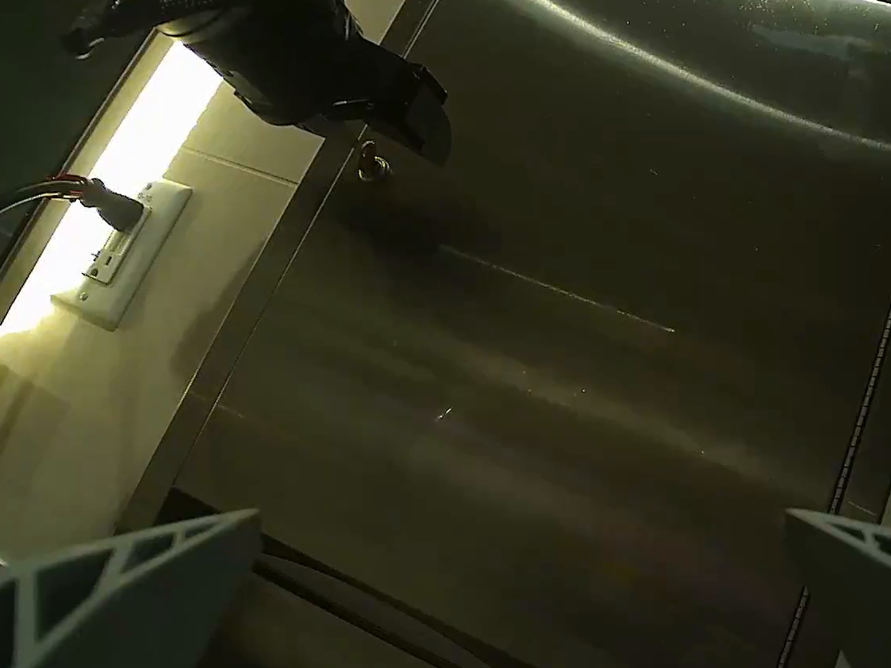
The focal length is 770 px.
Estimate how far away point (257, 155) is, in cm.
58.3
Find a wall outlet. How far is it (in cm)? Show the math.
Position in the image: (105, 290)
Edge pixels: (83, 317), (161, 180)
Apparent span = √((161 - 83)² + (317 - 180)²) = 158 px
Physical span ≈ 12.0 cm
Depth = focal length × physical span / apparent span = 770 × 12.0 / 158 = 58.5 cm
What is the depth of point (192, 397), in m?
0.516
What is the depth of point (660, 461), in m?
0.455
